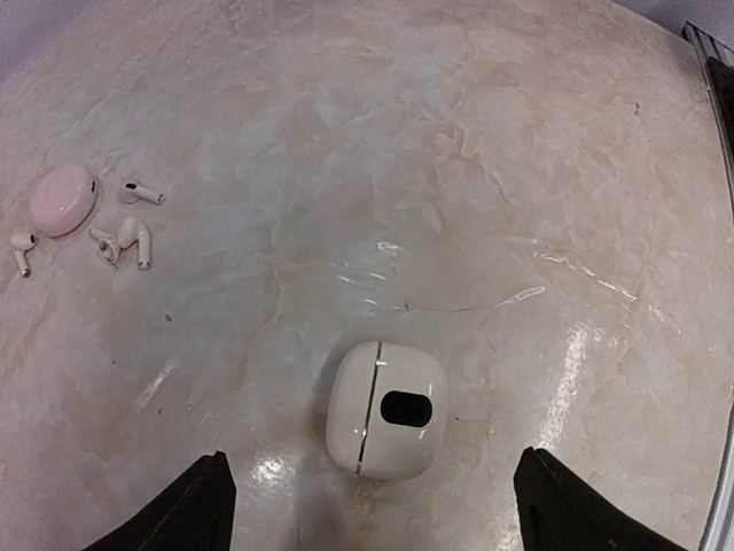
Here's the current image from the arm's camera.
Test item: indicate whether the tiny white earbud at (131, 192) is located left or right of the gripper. left
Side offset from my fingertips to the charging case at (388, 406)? right: 0.6 centimetres
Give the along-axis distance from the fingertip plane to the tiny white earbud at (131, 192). 14.1 centimetres
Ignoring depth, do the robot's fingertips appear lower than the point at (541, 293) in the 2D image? yes
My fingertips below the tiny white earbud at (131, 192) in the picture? yes
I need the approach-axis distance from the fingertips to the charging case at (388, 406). 4.4 centimetres
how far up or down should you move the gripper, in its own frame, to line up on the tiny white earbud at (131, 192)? up: 4.1 centimetres
